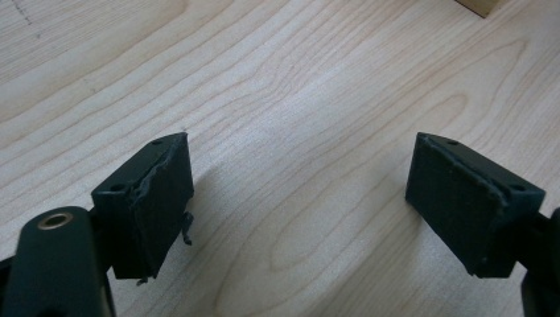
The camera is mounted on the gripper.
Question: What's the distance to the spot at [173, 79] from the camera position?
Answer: 0.122 meters.

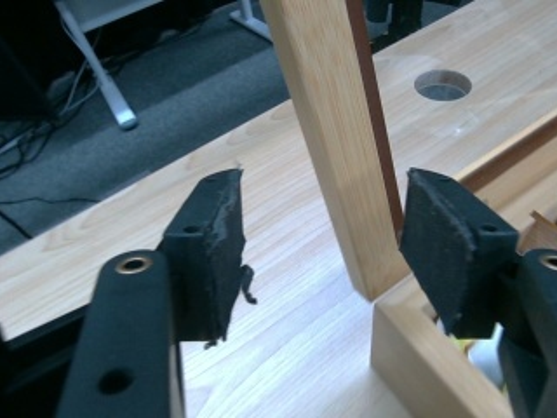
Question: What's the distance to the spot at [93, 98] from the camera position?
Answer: 1.721 meters.

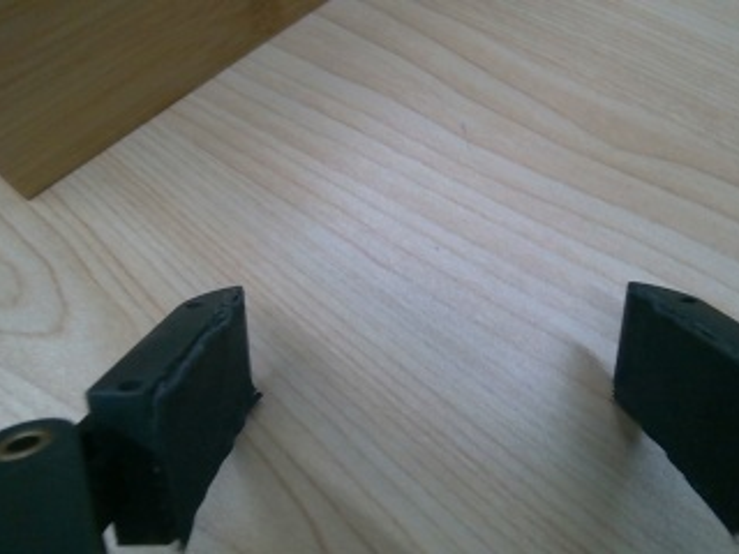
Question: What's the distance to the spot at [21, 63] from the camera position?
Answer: 0.109 meters.

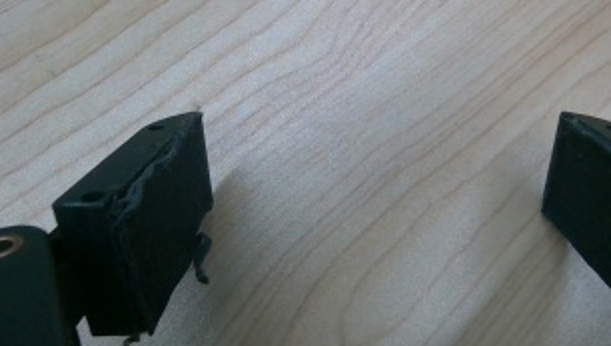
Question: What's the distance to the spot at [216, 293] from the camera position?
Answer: 0.096 meters.

